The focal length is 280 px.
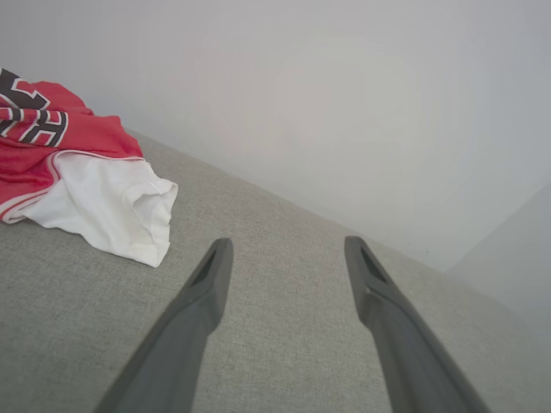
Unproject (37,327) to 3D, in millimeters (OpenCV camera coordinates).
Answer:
(-143, 73, 174)

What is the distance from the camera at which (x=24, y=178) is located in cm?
23.5

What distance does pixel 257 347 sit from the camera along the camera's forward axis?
0.22m

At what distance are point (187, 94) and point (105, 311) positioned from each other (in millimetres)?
422

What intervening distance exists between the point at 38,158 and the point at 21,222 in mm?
57

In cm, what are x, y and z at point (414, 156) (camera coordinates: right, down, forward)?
(29.7, -10.7, 58.5)

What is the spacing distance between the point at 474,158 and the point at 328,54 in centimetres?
39.6

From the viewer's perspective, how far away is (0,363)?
0.508 ft

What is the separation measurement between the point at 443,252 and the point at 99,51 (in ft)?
2.92

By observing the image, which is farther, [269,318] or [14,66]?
[14,66]

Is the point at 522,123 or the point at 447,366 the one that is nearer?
the point at 447,366

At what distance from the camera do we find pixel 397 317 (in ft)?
0.22

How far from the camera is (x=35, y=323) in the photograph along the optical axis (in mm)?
175

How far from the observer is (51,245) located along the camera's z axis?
0.21 m

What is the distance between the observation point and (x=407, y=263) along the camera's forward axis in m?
0.45

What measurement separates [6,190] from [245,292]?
0.20 metres

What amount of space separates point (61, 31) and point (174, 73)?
18.9 cm

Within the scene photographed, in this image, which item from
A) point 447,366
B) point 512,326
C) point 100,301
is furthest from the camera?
point 512,326

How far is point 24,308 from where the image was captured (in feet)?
0.58

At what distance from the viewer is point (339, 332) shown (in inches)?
10.54

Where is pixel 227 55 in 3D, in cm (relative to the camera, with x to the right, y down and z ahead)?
(-8.3, -25.8, 47.6)

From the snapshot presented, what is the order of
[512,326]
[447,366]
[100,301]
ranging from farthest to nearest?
1. [512,326]
2. [100,301]
3. [447,366]
